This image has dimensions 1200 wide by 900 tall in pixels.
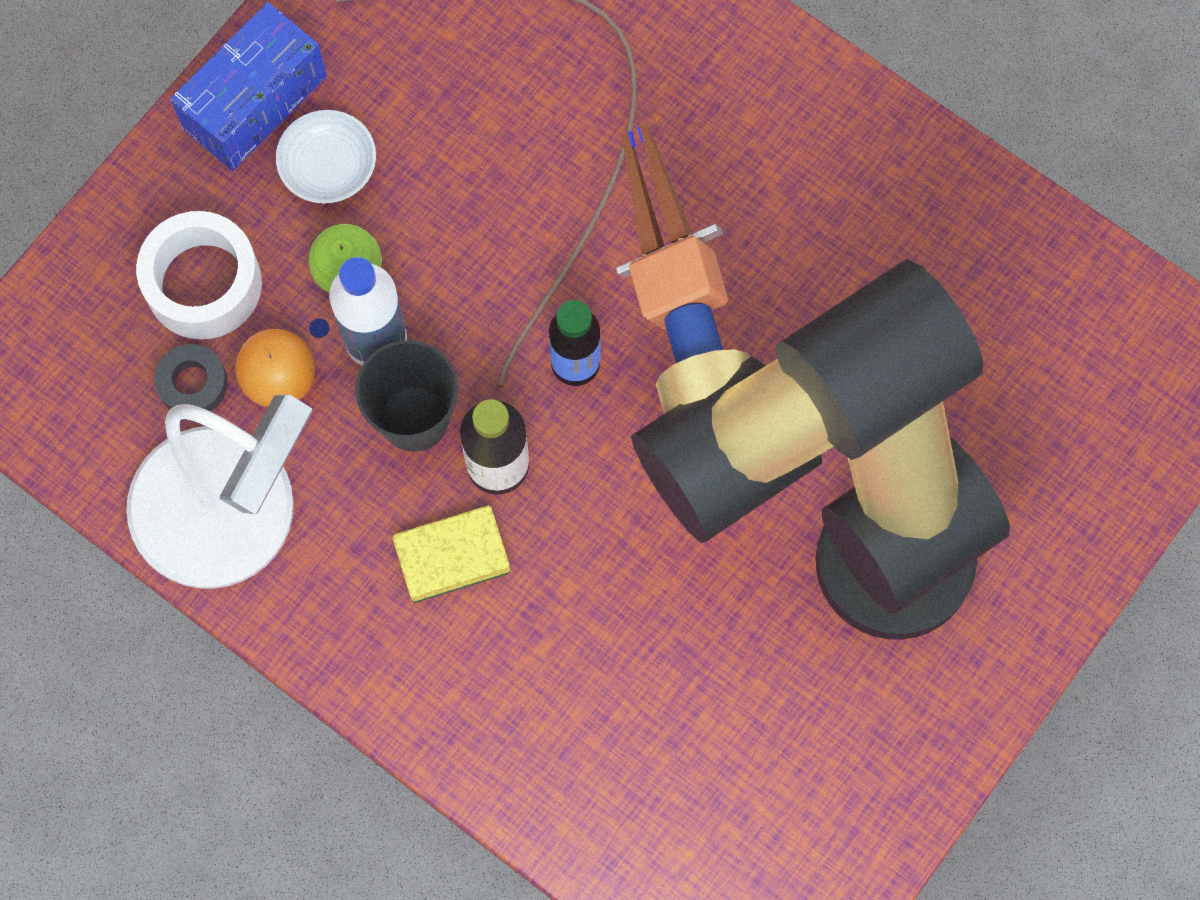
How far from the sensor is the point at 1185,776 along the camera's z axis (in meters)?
2.744

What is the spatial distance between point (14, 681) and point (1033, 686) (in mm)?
1244

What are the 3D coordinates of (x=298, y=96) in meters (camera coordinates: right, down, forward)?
(-0.280, -0.328, 2.242)

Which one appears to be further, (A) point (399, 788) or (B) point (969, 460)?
(A) point (399, 788)

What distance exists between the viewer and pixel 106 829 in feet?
8.953

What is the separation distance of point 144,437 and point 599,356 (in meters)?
0.415

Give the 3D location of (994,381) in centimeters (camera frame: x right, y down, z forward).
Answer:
(35.7, -6.2, 218.5)

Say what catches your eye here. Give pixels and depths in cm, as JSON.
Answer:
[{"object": "bowl", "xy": [325, 156], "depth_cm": 223.9}, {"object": "coin", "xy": [319, 328], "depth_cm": 219.7}]

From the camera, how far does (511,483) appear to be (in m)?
2.133

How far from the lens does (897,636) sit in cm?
210.5

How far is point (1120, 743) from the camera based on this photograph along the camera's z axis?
2754 mm

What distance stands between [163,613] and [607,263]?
853 mm

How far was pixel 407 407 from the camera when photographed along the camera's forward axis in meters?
2.175

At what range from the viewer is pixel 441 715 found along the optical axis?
2105 mm

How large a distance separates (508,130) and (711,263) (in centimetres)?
34.3

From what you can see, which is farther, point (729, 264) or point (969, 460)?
point (729, 264)

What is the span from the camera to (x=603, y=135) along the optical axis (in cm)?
224.9
